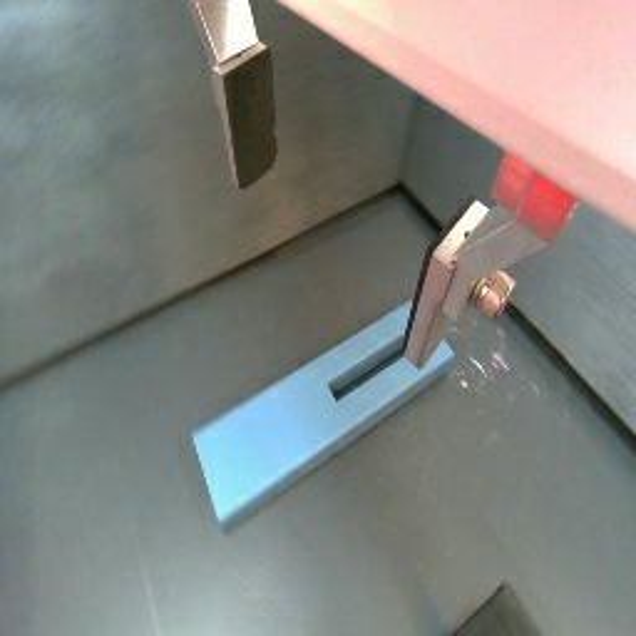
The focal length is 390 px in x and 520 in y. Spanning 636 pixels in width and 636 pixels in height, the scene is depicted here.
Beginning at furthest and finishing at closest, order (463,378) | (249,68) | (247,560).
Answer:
1. (463,378)
2. (247,560)
3. (249,68)

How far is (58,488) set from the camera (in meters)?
0.205

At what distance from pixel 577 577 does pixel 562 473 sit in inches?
1.61

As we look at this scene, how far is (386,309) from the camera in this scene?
26.8 centimetres

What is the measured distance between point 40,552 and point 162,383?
0.085 metres

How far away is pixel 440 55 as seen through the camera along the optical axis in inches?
2.53

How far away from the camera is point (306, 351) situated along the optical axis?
250 mm

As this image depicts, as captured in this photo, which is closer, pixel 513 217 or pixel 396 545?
pixel 513 217

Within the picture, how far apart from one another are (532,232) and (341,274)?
200 mm

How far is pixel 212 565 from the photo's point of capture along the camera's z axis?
0.617ft

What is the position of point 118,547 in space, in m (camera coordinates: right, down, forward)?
(-0.096, 0.086, 0.191)

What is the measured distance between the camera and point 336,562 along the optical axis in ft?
0.621

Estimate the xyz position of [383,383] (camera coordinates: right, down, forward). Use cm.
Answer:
(4.2, 2.8, 22.1)

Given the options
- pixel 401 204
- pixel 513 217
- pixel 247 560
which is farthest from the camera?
pixel 401 204

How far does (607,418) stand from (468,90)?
23.6cm

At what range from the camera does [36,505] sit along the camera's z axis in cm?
20.0

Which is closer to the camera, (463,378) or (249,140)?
(249,140)

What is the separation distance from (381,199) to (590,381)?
177 millimetres

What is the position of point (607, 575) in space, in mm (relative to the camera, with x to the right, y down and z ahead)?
(145, 94, 188)

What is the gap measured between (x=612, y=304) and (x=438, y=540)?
0.486ft

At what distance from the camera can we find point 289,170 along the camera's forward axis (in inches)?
11.18

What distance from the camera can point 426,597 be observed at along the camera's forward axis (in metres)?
0.182

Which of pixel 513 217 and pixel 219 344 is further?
pixel 219 344
